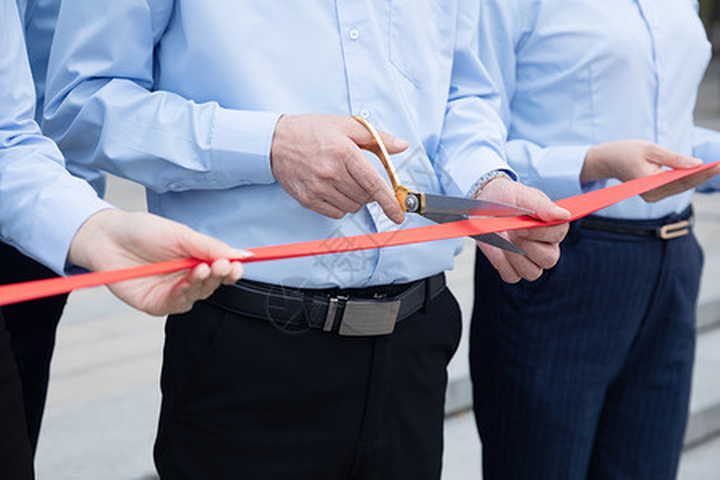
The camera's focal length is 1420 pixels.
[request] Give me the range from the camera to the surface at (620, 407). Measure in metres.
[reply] 2.169
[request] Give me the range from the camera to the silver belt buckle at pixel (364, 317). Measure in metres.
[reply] 1.645
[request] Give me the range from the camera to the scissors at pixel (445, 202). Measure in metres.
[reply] 1.529
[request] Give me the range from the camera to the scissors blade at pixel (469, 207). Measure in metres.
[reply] 1.548
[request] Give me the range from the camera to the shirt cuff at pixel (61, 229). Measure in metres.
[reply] 1.377
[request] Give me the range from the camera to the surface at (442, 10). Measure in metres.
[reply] 1.742
